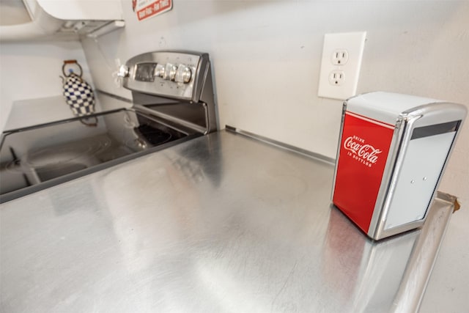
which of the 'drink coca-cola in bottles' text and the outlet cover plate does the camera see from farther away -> The outlet cover plate.
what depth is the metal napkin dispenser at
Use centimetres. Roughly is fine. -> 33 cm.
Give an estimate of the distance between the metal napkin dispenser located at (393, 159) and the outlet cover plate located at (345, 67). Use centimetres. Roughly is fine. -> 23 cm.
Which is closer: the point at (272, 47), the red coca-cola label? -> The red coca-cola label.
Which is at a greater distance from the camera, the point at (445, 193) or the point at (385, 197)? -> The point at (445, 193).
